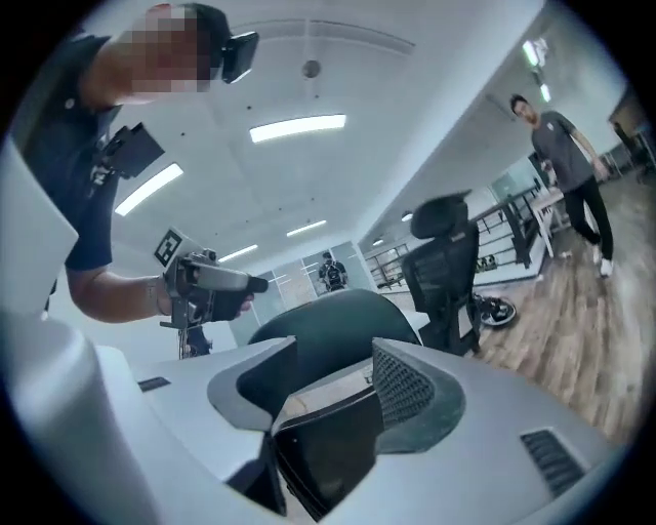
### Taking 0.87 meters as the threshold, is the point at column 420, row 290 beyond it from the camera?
nope

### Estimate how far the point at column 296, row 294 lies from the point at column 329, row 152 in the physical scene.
approx. 4.18 meters

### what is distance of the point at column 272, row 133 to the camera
approx. 1.46 meters

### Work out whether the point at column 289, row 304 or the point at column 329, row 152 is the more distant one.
the point at column 289, row 304

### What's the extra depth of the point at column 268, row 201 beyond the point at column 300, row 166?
approx. 0.66 meters

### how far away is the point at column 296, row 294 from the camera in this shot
approx. 4.97 meters

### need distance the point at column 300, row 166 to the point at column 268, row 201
approx. 1.32 meters

